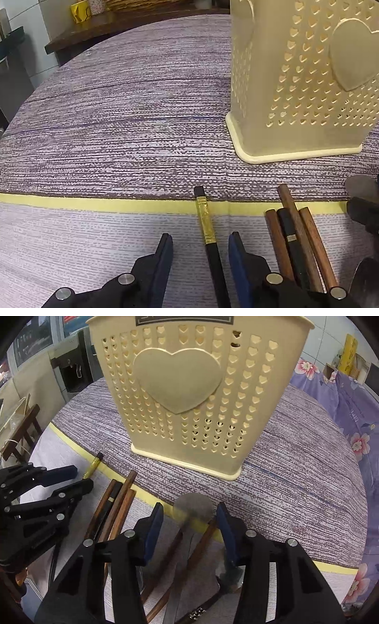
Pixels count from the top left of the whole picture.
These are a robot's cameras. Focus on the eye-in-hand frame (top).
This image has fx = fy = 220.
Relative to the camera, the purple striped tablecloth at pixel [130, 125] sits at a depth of 0.199 meters.
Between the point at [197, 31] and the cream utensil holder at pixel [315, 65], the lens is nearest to the cream utensil holder at pixel [315, 65].
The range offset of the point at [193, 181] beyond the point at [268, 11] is 0.075 meters.
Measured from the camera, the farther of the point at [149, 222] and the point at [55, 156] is the point at [55, 156].
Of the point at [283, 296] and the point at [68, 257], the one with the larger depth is the point at [68, 257].
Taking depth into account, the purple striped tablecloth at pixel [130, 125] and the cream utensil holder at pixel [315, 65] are 0.162 meters apart.
